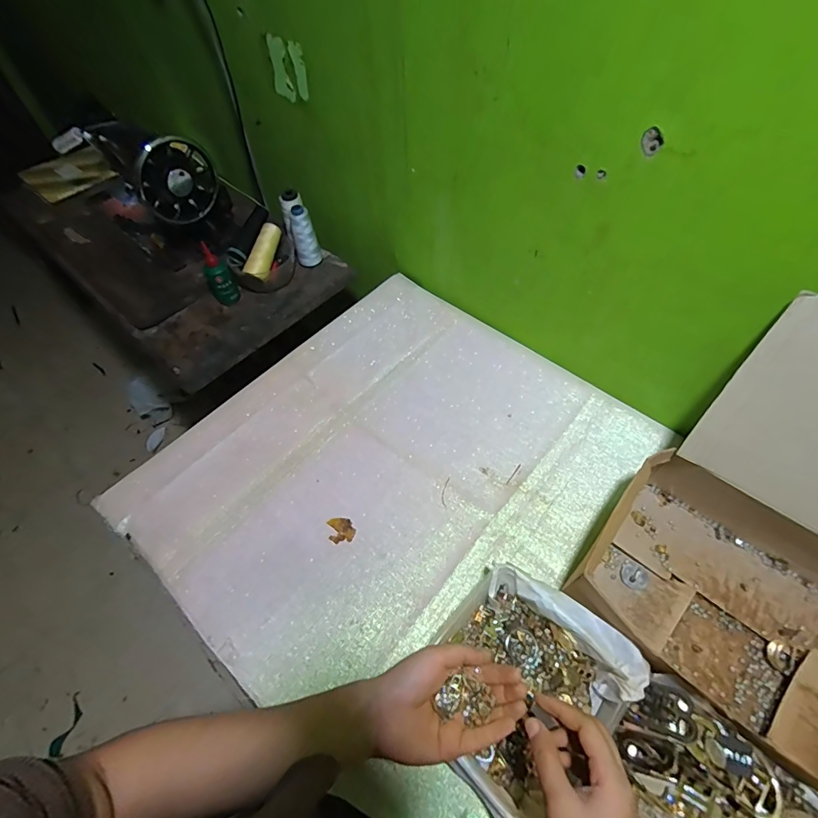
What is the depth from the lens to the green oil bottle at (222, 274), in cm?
77.6
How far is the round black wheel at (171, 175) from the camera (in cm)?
74.5
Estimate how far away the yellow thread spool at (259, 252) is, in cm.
80.5
